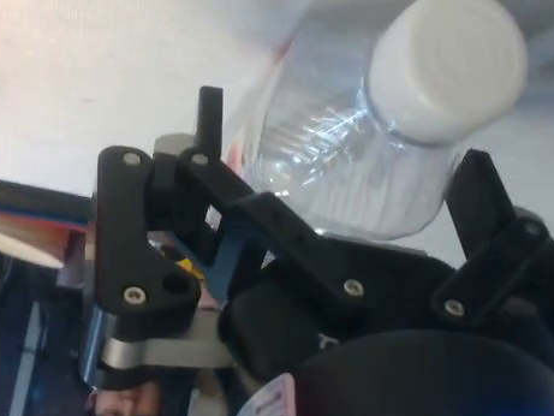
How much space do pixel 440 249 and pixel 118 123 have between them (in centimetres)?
31.4

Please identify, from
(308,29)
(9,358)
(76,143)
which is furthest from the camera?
(9,358)

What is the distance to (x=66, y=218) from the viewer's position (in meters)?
1.193

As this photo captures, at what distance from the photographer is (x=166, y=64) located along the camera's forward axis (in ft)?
0.955

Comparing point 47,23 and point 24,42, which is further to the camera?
point 24,42

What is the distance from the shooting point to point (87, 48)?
0.289m

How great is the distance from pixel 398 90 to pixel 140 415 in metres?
1.733

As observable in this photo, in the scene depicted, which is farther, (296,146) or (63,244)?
(63,244)

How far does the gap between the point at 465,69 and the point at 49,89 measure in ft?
0.788

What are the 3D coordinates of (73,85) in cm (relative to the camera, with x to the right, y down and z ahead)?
(-9.4, -5.6, 33.7)

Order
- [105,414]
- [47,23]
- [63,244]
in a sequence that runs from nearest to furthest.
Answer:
[47,23]
[63,244]
[105,414]

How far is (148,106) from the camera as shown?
35.0 cm

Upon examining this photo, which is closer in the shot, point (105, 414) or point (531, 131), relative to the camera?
point (531, 131)

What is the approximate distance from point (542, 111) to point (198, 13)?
132 mm

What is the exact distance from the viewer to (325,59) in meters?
0.219

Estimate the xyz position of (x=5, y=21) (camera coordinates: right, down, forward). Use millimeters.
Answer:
(-102, -70, 276)

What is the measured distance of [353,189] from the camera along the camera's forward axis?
21.8 cm

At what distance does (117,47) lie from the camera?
28.2 centimetres

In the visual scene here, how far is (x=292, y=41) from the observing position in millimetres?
241

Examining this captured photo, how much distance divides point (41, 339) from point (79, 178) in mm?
3950

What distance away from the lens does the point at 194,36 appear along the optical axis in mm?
261

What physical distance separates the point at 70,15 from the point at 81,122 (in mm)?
142

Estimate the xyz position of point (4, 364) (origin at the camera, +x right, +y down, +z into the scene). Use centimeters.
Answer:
(-159.3, 91.6, 421.4)
